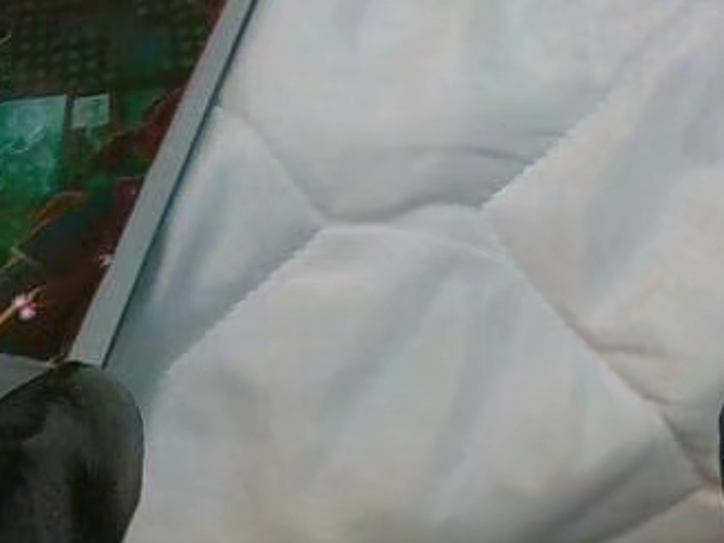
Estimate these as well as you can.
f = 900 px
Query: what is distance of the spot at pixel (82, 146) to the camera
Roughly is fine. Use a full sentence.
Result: In this image, the depth of the spot at pixel (82, 146) is roughly 8in.
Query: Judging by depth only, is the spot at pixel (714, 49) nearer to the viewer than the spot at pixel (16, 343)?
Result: no
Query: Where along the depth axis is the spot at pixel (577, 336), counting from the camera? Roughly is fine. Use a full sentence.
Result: The camera sees the spot at pixel (577, 336) at a depth of 8in.
